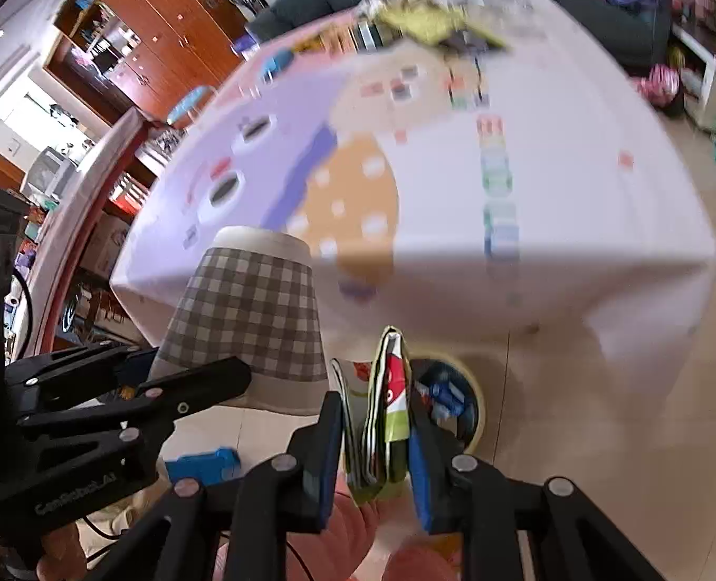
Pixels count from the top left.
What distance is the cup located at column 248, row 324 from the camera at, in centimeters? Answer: About 14.9 cm from the camera.
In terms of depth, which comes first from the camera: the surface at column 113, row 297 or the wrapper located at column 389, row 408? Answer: The wrapper located at column 389, row 408 is nearer.
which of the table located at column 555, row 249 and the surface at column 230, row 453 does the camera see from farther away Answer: The surface at column 230, row 453 is further.
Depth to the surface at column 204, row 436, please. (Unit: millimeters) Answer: Its depth is about 989 mm.
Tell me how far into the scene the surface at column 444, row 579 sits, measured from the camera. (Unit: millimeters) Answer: 420 mm, roughly.
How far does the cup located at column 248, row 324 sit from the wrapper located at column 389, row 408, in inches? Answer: Around 3.2 in, point to point.
